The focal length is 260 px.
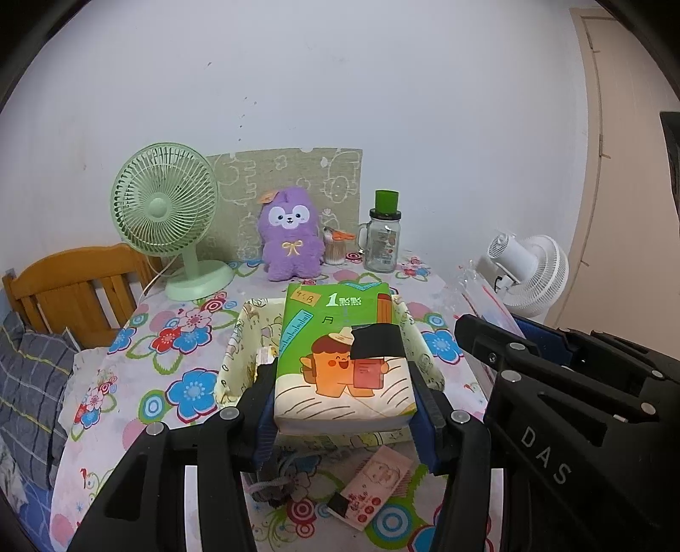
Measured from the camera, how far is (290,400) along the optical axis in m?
0.086

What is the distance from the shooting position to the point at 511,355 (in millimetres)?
81

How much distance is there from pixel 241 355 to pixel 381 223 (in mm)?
426

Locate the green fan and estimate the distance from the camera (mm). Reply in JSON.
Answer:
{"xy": [164, 212], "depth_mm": 355}

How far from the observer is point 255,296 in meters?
0.514

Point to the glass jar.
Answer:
(383, 242)

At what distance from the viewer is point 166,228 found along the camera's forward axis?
375mm

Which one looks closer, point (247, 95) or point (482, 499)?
point (482, 499)

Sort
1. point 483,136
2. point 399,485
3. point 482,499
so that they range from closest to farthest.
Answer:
point 482,499 < point 399,485 < point 483,136

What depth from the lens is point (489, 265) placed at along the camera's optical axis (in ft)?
2.849

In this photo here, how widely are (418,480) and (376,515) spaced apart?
5.8 cm

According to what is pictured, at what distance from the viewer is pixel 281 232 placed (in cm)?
54.7

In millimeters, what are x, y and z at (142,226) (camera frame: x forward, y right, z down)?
(353, -355, -126)

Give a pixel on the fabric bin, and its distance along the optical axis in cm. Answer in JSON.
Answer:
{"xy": [238, 361], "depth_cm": 24.4}

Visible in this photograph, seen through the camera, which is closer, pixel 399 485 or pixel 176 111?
pixel 399 485

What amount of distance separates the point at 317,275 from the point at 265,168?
29.9cm

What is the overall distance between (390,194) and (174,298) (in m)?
0.527

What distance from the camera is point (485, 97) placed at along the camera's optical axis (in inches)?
21.51

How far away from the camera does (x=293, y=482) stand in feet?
0.677

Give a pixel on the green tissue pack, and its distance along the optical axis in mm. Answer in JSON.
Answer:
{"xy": [342, 353], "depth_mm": 101}

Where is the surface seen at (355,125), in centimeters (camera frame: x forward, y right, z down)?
(55.6, 3.4, -43.1)
